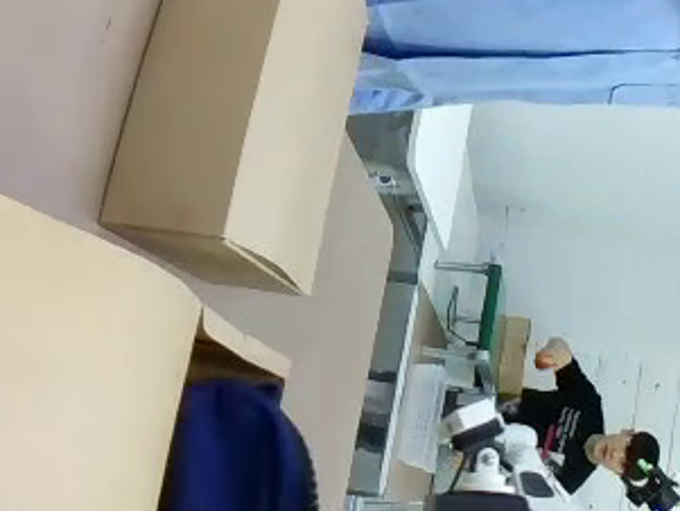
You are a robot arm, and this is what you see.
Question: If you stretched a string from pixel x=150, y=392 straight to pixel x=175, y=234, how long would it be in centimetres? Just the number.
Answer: 10.8

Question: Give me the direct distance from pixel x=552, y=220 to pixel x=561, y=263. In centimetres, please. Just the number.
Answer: 21.1

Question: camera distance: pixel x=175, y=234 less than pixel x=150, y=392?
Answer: no

